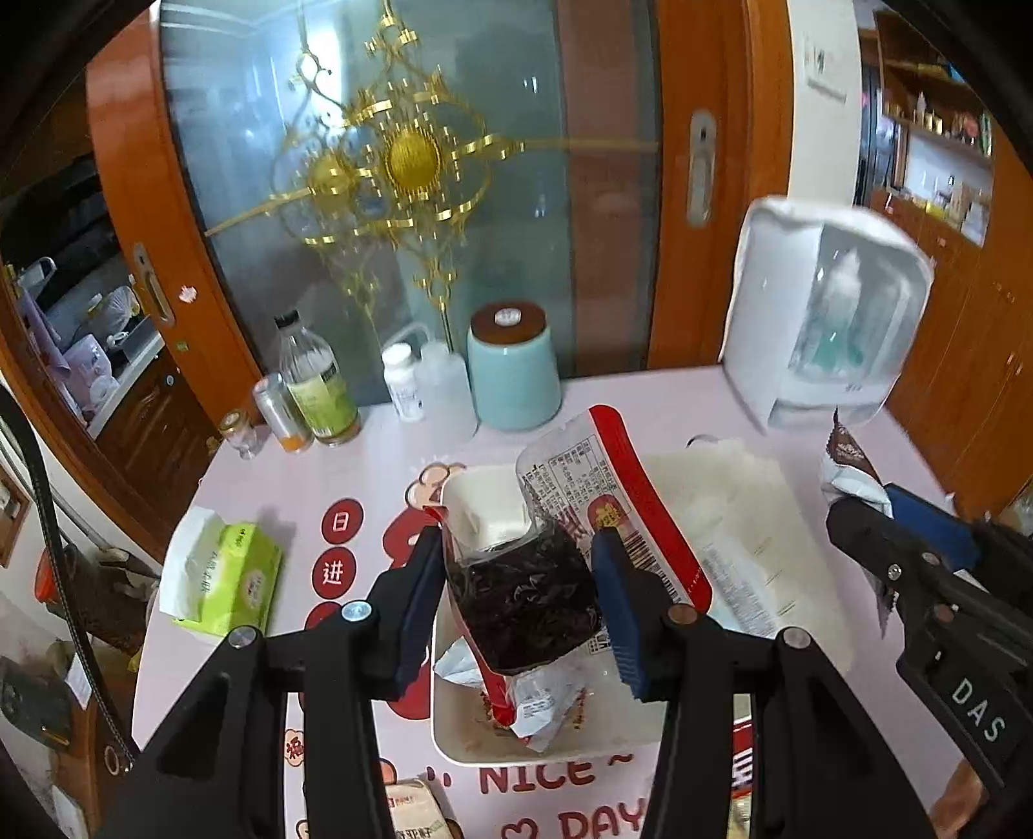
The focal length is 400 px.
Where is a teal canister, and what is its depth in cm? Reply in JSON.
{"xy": [511, 356], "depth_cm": 42.7}
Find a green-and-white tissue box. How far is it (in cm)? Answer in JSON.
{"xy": [220, 569], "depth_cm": 30.7}
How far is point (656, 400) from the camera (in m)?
0.524
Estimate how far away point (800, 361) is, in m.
0.370
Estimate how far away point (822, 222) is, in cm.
26.5
